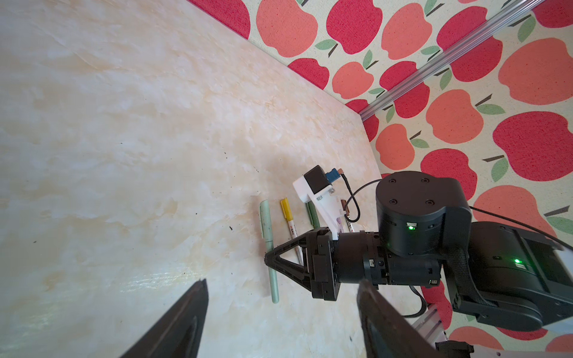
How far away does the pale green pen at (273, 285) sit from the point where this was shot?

12.0 inches

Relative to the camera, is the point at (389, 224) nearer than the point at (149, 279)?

Yes

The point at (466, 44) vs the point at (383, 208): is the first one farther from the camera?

Yes

